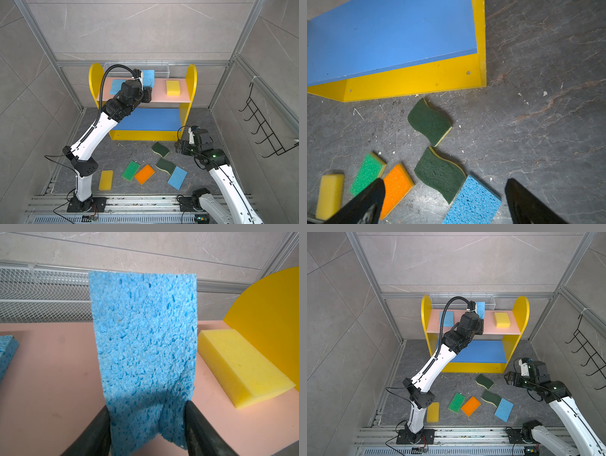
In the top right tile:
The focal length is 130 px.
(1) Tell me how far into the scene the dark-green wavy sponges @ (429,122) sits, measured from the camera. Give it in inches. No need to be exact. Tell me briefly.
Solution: The estimated depth of the dark-green wavy sponges @ (429,122) from the camera is 12 inches.
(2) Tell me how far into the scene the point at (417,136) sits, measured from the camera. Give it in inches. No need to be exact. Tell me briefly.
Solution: The estimated depth of the point at (417,136) from the camera is 13 inches.
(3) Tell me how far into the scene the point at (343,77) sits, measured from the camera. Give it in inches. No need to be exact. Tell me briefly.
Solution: The estimated depth of the point at (343,77) from the camera is 10 inches.
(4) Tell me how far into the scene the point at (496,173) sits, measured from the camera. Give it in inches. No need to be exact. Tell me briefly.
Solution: The estimated depth of the point at (496,173) from the camera is 11 inches.
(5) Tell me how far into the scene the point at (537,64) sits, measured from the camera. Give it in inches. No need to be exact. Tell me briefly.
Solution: The estimated depth of the point at (537,64) from the camera is 12 inches.
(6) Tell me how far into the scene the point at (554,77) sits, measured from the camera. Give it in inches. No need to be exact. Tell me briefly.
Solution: The estimated depth of the point at (554,77) from the camera is 11 inches.
